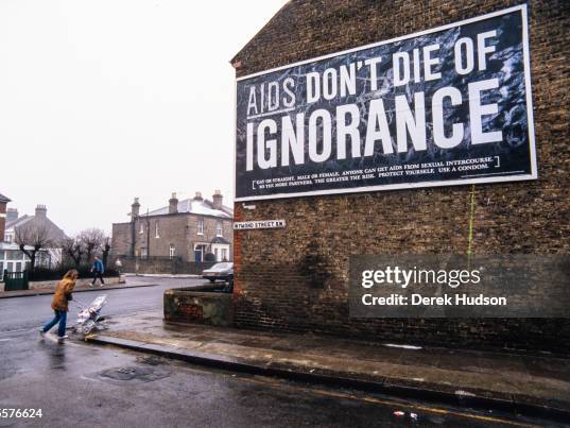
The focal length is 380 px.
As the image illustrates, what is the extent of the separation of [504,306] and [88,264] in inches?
1144

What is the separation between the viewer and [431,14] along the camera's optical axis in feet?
27.0

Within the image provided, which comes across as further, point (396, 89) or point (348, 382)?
point (396, 89)

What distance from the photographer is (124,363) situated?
22.8ft

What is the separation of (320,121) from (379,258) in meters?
3.62

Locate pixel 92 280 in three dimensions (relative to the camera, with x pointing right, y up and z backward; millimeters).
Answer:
(-13822, -4814, -27547)

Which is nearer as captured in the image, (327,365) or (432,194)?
(327,365)

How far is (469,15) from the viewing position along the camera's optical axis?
7832mm

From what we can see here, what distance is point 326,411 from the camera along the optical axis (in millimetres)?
4813

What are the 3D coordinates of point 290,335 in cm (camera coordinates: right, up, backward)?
(13, -284, -891)

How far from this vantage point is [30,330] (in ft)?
32.9

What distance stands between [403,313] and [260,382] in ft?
11.7

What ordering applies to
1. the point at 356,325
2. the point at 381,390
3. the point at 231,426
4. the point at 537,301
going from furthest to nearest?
the point at 356,325
the point at 537,301
the point at 381,390
the point at 231,426

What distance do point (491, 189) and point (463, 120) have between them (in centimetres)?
153

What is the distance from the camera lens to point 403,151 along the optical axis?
821 cm

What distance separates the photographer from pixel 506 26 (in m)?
7.49

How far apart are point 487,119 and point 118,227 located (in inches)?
2073

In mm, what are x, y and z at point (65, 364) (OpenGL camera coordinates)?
(-3873, -2658, -6757)

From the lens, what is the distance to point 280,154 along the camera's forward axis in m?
9.81

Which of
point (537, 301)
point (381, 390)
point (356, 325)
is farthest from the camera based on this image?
point (356, 325)

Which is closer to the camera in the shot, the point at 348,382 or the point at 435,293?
the point at 348,382

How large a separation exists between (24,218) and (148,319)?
70875 millimetres

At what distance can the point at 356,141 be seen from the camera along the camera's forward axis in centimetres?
878
